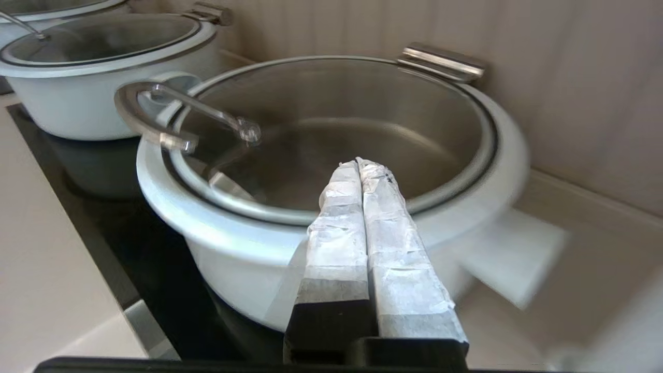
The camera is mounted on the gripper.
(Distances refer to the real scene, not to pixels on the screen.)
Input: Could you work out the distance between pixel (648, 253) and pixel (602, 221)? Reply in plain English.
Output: Roughly 4.6 centimeters.
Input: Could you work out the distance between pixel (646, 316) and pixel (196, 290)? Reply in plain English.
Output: Roughly 38.7 centimeters.
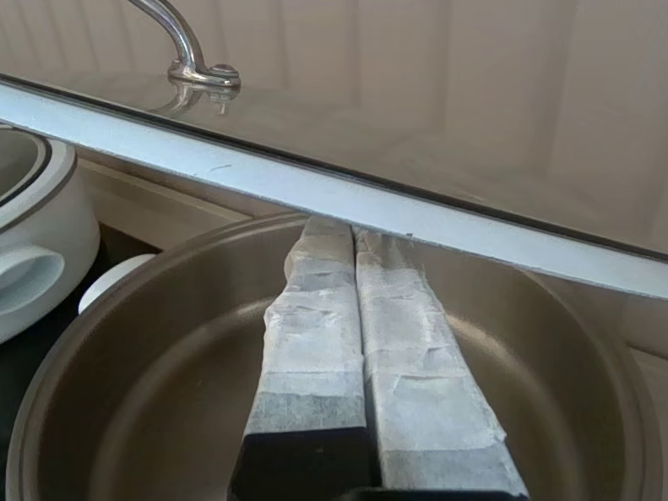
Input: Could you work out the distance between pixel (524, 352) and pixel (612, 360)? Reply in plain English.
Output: Roughly 7.1 centimeters.
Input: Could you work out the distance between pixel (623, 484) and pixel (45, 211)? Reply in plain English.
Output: Roughly 49.1 centimeters.
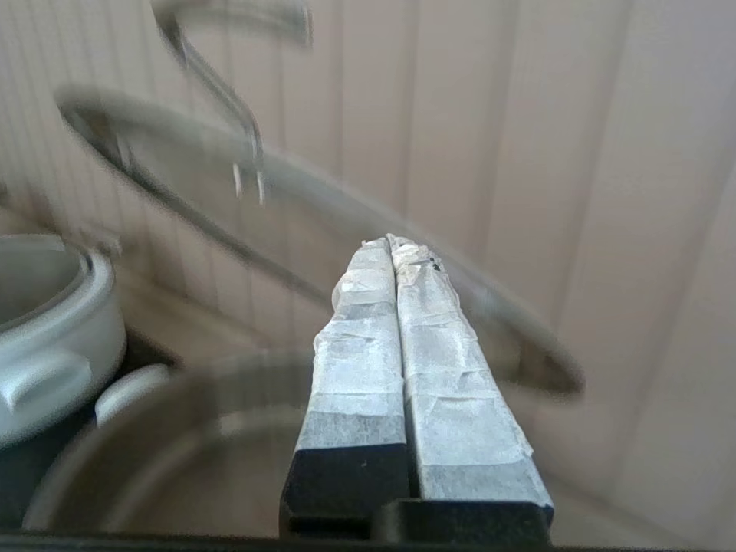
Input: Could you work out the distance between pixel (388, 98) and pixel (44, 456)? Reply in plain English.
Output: Roughly 49.9 centimeters.
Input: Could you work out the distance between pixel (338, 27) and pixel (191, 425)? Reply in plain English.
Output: Roughly 38.3 centimeters.
